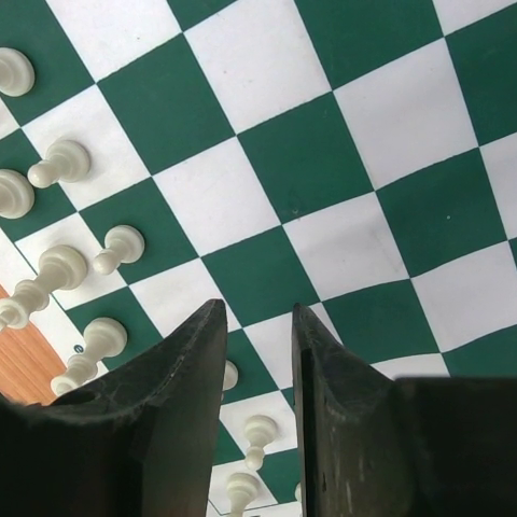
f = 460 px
> Is the white pawn @ column 5, row 72 less than 200 millimeters away from the gripper tips or not? True or false?
true
> In gripper-forward terms, how far away is the board @ column 386, row 162 from the tips (millimeters)? Leave out the unit.
45
> is the board @ column 386, row 162 on the gripper's right side
True or false?
true
